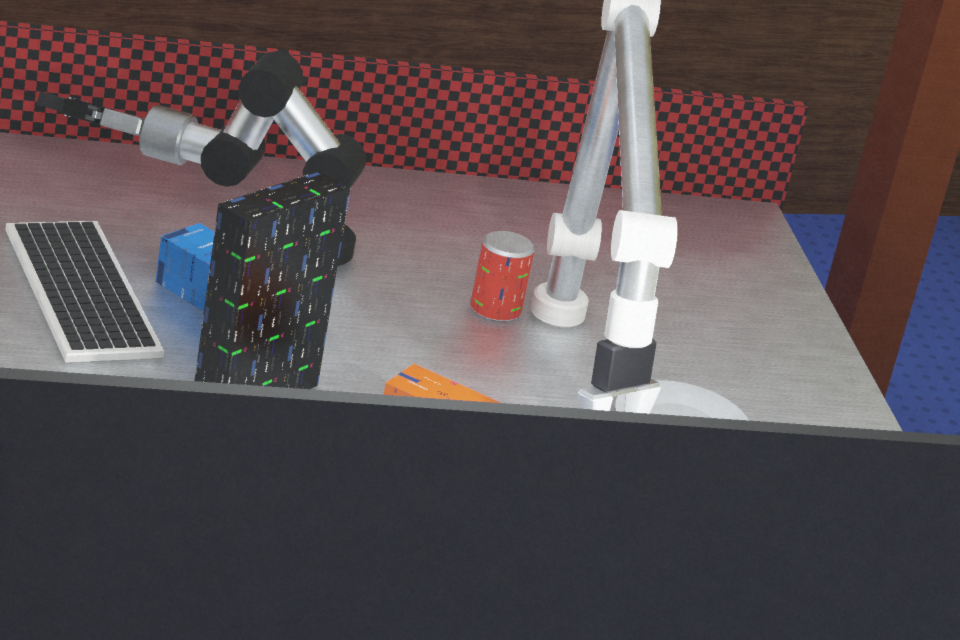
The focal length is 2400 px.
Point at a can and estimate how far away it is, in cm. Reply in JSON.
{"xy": [502, 276], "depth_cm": 333.9}
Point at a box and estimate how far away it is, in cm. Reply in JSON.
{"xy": [272, 284], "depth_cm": 296.5}
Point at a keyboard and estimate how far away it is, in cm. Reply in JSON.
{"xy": [83, 292], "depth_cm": 321.3}
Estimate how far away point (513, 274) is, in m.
3.34
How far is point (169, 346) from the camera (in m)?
3.16
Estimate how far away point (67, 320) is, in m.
3.14
